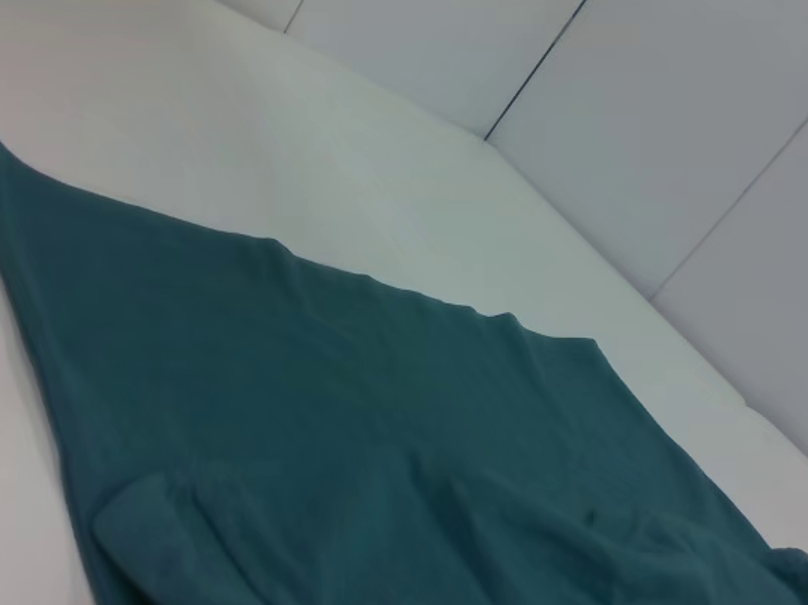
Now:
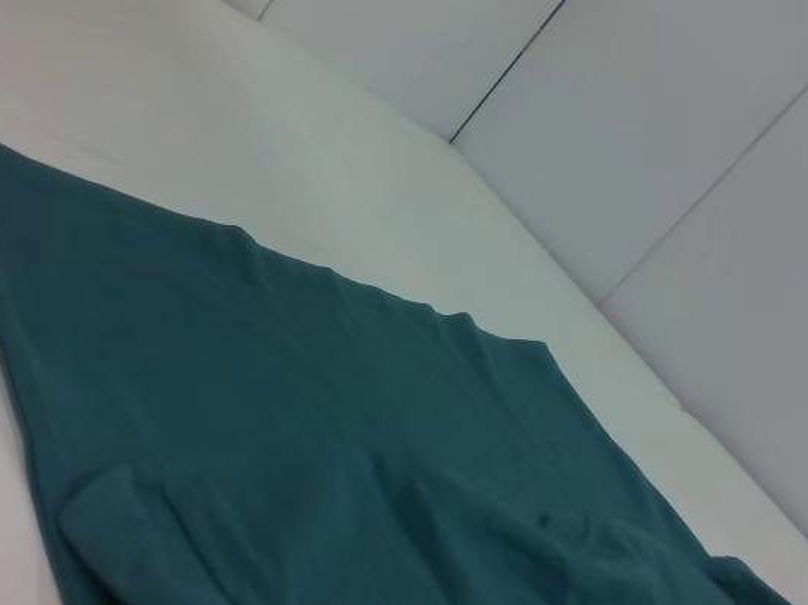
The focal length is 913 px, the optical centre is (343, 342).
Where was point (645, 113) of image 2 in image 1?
[682, 98]
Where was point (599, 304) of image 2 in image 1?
[645, 294]
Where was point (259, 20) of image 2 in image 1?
[284, 32]
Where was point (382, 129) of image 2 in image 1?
[413, 131]
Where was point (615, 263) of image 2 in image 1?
[658, 252]
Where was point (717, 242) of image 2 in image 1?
[764, 225]
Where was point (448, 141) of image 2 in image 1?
[482, 138]
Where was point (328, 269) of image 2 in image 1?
[365, 276]
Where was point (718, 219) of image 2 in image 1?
[764, 202]
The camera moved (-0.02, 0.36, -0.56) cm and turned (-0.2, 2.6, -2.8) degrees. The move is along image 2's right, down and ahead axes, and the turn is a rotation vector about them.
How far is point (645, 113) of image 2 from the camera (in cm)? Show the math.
Match in image 1: (682, 98)
Lens distortion: small
Corrected for the turn = (682, 98) rotated by (0.2, -2.6, 2.8) degrees = (647, 114)
Parallax in x = 647 - 645 = 2 px, too small to triangulate
Estimated depth: about 119.9 cm
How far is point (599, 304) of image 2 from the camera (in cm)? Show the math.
Match in image 1: (645, 294)
Lens distortion: small
Corrected for the turn = (645, 294) rotated by (0.2, -2.6, 2.8) degrees = (602, 305)
Parallax in x = 602 - 599 = 3 px, too small to triangulate
Estimated depth: about 118.2 cm
